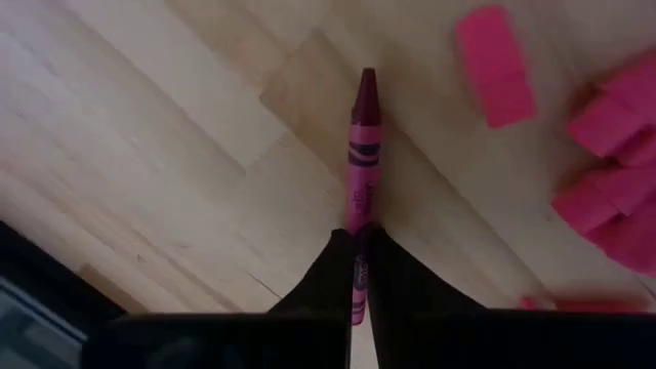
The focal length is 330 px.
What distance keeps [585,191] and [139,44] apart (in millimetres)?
120

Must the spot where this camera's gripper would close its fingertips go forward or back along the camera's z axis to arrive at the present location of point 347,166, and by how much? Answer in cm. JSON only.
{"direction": "back", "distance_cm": 1.8}

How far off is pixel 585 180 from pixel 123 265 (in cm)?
17.8

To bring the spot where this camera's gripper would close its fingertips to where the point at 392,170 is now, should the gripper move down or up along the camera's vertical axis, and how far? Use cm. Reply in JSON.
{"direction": "up", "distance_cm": 2.4}

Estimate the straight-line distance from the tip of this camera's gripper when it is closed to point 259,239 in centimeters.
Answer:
3.7

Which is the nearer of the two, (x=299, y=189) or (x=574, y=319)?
(x=574, y=319)

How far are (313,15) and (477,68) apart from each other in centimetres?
3.9

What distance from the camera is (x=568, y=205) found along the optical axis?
80 mm

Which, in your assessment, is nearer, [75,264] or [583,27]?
[583,27]

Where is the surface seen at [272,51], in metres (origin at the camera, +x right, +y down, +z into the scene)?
(-0.015, -0.034, 0.083)

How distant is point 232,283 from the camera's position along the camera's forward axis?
138 millimetres

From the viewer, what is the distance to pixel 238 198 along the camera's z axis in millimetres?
112

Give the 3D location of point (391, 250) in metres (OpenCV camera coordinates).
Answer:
(0.016, 0.016, 0.086)

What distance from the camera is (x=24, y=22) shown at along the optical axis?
9.7cm

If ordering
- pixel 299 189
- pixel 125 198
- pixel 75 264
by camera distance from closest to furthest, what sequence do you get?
pixel 299 189 < pixel 125 198 < pixel 75 264

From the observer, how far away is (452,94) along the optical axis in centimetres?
7.7

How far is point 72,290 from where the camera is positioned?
0.546 feet

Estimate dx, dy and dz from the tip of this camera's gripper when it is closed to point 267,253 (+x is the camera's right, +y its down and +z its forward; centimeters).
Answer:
(-3.4, 0.5, 1.3)

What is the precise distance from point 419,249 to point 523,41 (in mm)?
62

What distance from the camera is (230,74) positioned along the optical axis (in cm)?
8.9

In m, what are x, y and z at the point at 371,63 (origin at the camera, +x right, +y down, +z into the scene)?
(0.010, -0.029, 0.078)

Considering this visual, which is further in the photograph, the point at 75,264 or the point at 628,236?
the point at 75,264

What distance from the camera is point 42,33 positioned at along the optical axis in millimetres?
97

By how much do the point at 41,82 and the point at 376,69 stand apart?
0.110 m

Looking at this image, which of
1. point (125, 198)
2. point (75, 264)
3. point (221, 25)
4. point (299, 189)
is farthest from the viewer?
point (75, 264)

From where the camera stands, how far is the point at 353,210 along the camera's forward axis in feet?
0.313

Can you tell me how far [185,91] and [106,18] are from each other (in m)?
0.027
